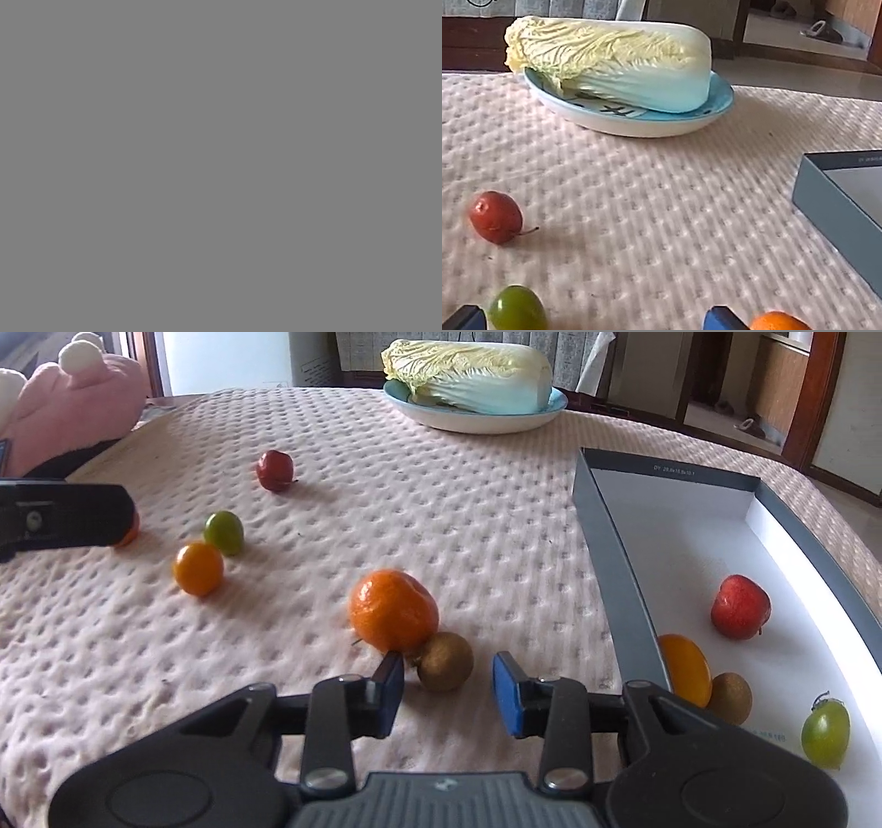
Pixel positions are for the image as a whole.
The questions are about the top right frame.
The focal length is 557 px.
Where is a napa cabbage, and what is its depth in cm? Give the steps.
Position in the image: (609, 61)
Endpoints: (506, 56), (710, 71)
Size in pixels = sqrt((710 - 506)^2 + (71 - 56)^2) = 205 px
True size ≈ 19.3 cm
Distance from the camera = focal length * true size / size in pixels = 557 * 19.3 / 205 = 52.4 cm
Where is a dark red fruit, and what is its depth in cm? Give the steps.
Position in the image: (496, 215)
Endpoints: (481, 193), (510, 241)
Size in pixels = sqrt((510 - 481)^2 + (241 - 193)^2) = 56 px
True size ≈ 3.4 cm
Distance from the camera = focal length * true size / size in pixels = 557 * 3.4 / 56 = 33.8 cm
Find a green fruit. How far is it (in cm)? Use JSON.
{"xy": [516, 308], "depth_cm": 26.6}
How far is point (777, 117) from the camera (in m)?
0.569
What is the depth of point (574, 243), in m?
0.351
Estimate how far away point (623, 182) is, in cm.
42.3
